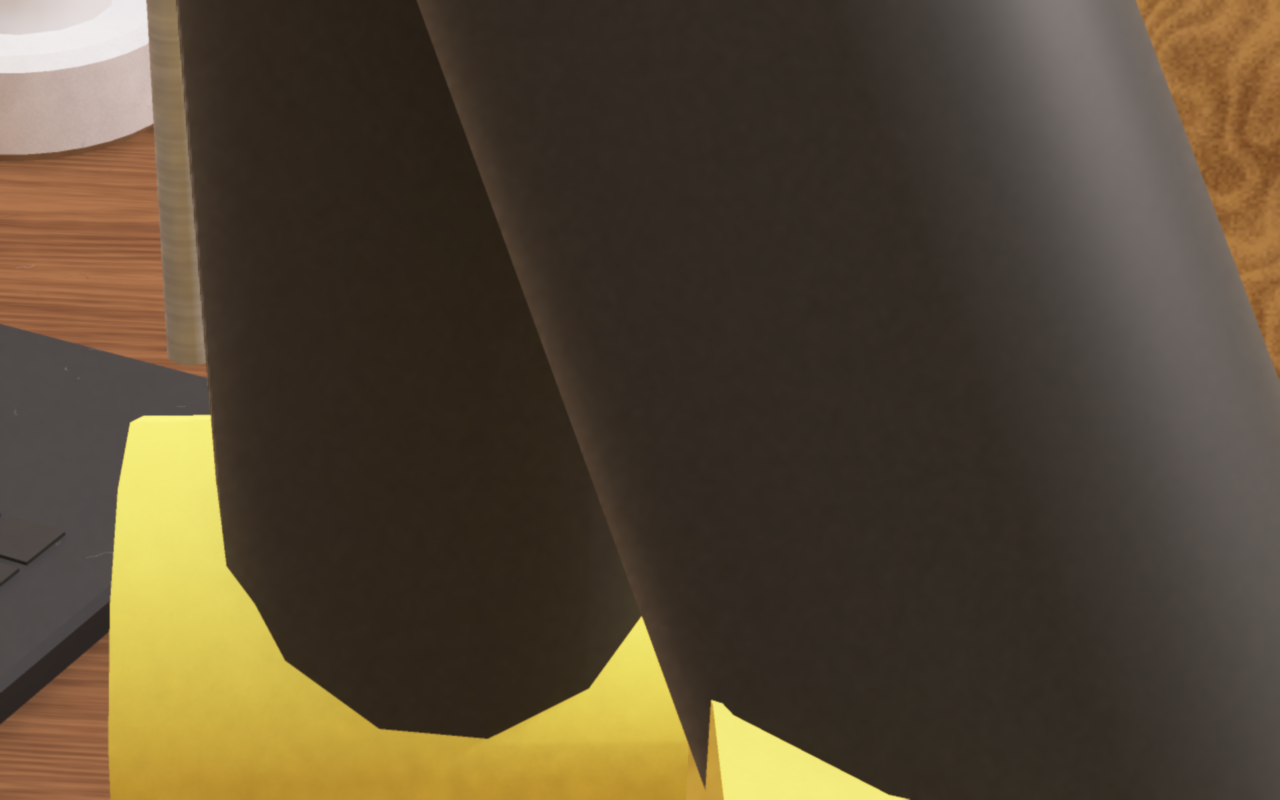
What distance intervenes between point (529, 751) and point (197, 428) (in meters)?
0.083

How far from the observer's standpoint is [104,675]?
781 millimetres

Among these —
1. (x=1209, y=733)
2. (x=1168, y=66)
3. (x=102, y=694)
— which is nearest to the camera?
(x=1209, y=733)

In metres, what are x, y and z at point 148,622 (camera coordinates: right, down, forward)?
(-0.078, 0.035, 0.531)

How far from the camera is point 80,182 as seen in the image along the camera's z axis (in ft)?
3.335

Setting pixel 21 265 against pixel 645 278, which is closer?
pixel 645 278

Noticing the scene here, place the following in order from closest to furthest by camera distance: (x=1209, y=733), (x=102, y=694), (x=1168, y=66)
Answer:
(x=1209, y=733)
(x=1168, y=66)
(x=102, y=694)

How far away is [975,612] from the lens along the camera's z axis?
34.3 centimetres

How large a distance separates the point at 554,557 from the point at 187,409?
37.5cm

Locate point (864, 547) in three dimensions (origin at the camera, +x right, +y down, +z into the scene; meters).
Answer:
(0.023, 0.015, 0.347)

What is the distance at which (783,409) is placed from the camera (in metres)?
0.349

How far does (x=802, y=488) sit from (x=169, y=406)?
0.540m

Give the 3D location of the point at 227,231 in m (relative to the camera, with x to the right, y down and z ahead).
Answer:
(-0.059, -0.024, 0.481)

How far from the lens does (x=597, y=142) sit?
35.6cm

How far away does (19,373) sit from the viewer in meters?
0.885

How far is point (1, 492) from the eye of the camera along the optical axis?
2.725ft

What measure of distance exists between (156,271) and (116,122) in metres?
0.086

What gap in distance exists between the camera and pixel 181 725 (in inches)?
20.81

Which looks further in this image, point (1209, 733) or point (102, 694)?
point (102, 694)

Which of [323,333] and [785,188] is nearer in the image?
[785,188]

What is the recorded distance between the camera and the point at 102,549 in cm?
80.8

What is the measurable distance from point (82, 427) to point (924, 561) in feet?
1.782

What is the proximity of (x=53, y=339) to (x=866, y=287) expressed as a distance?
586 mm
